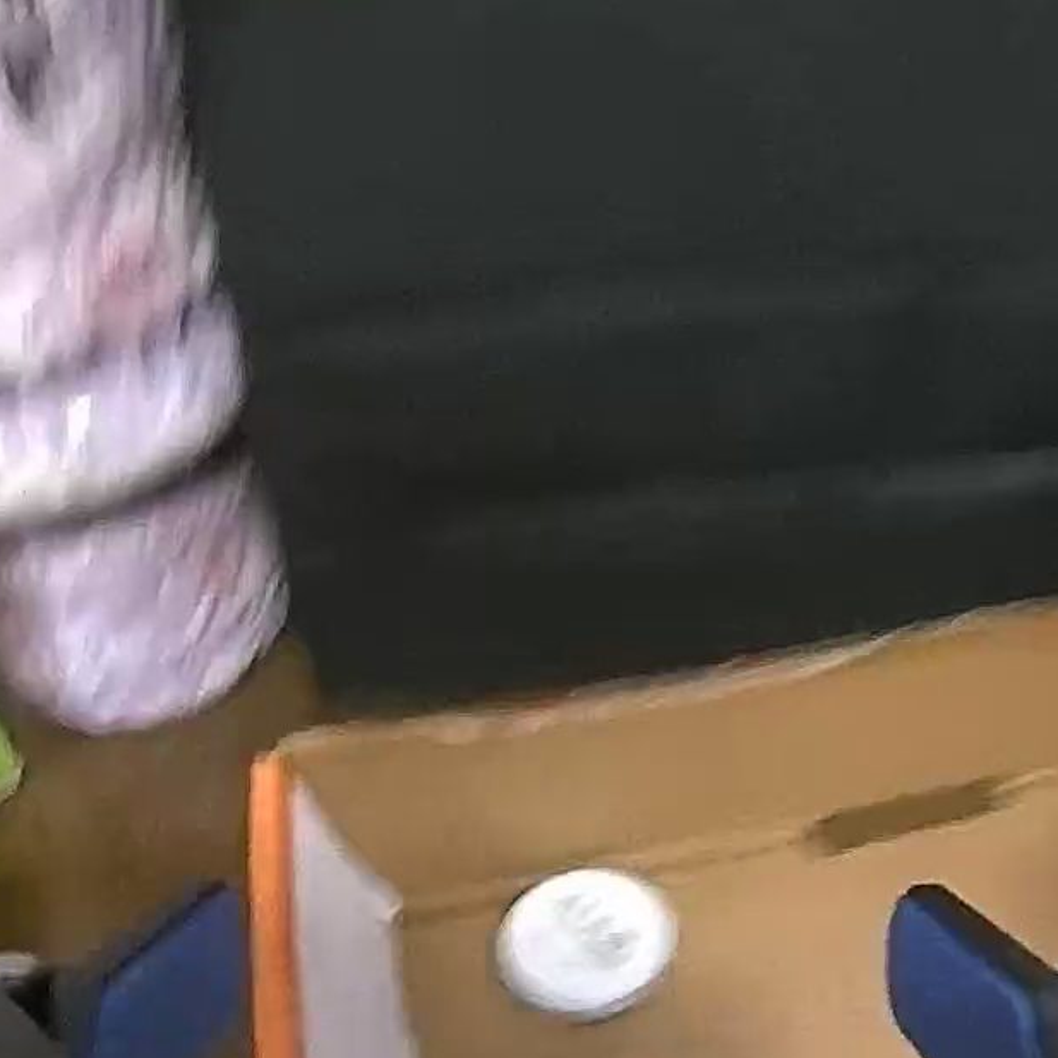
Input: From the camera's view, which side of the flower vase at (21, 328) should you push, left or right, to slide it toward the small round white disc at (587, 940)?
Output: left
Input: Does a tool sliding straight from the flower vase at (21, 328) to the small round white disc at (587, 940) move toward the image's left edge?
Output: no
